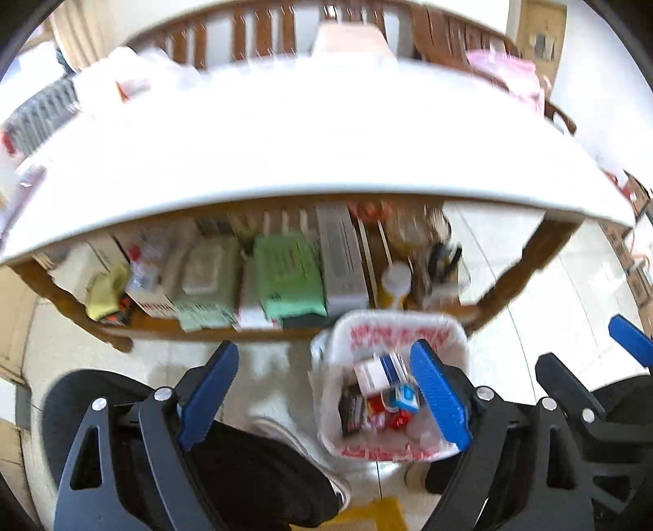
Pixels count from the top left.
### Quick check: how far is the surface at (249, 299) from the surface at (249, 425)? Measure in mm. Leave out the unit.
278

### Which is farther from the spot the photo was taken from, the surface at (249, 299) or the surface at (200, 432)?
surface at (249, 299)

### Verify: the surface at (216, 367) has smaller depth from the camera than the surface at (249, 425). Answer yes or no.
yes

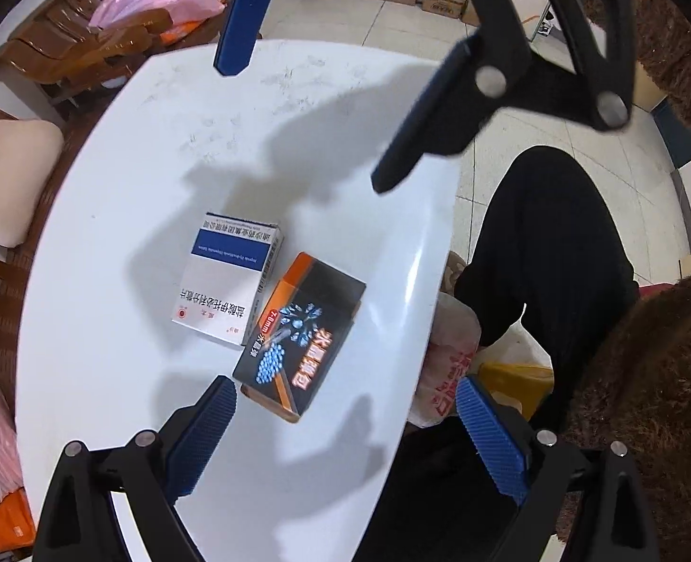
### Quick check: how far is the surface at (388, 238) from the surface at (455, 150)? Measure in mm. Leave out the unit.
145

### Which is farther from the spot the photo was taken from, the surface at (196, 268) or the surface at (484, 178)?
surface at (484, 178)

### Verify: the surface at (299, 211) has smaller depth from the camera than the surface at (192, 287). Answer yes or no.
no

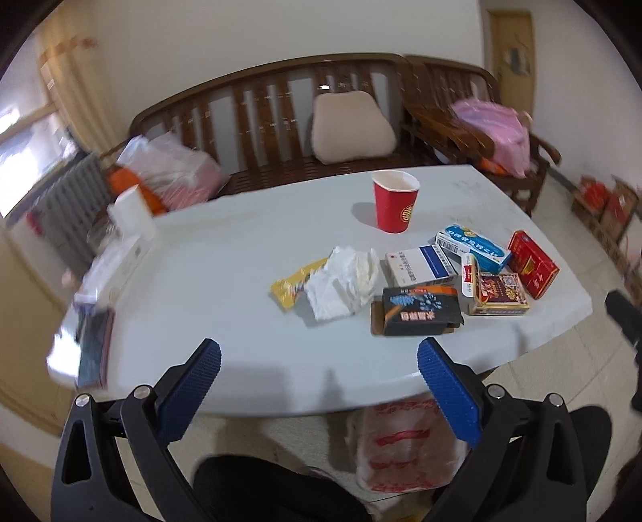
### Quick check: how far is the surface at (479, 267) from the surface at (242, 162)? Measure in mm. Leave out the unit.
1364

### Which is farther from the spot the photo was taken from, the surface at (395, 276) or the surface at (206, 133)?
surface at (206, 133)

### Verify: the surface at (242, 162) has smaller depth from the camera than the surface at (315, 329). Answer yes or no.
no

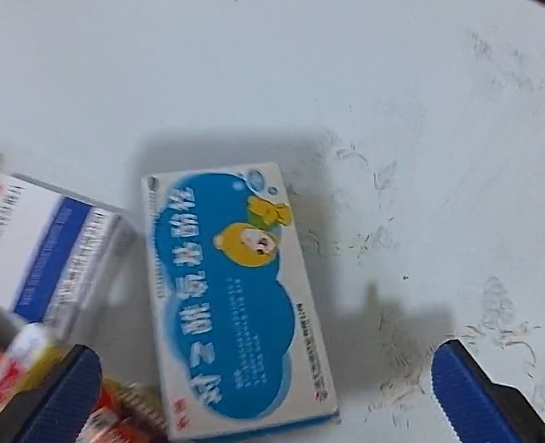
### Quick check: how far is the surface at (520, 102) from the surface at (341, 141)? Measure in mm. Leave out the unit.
130

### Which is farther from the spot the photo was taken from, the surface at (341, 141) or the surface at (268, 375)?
surface at (341, 141)

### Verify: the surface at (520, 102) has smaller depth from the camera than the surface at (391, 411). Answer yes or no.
no

